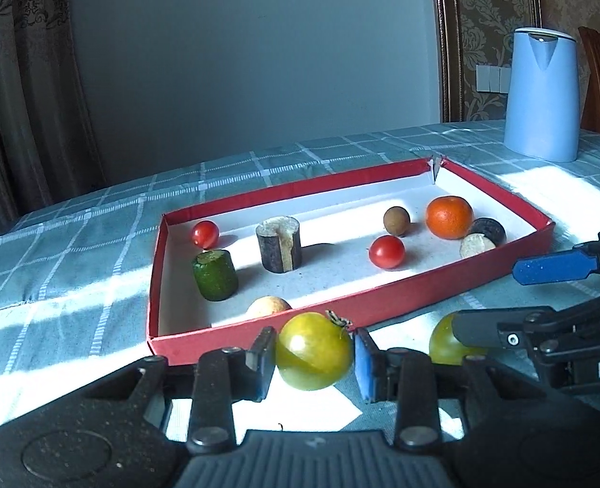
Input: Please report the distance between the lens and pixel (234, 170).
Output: Approx. 54.7 cm
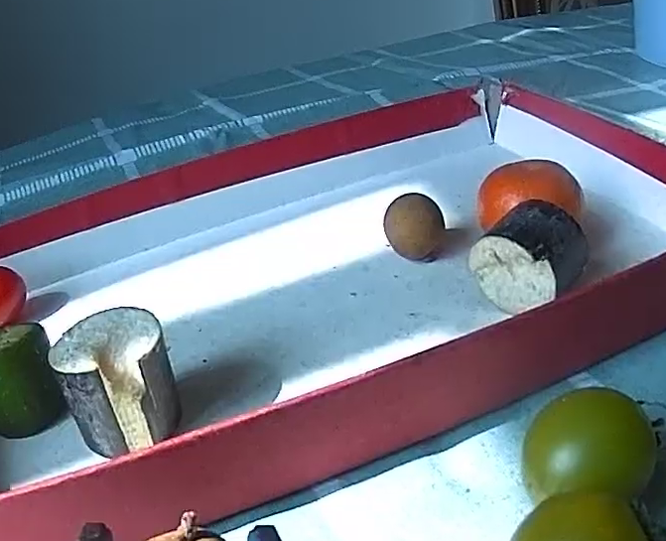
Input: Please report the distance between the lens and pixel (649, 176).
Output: Approx. 30.8 cm
